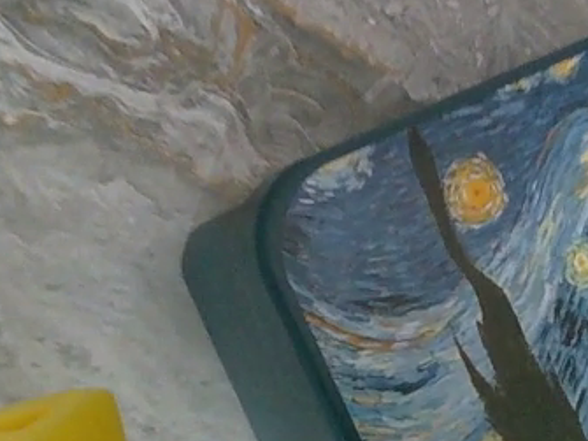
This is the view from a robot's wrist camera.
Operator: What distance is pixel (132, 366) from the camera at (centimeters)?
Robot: I'd say 17.0 centimeters.
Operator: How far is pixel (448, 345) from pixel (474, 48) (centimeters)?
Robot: Best guess: 13.1 centimeters.
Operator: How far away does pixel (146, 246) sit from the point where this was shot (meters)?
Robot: The camera is 0.174 meters from pixel (146, 246).
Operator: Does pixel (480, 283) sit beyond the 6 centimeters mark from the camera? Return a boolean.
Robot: True
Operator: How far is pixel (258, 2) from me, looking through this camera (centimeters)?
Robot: Roughly 19.1 centimeters.
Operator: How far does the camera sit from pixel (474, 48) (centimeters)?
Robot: Somewhere near 21.4 centimeters.
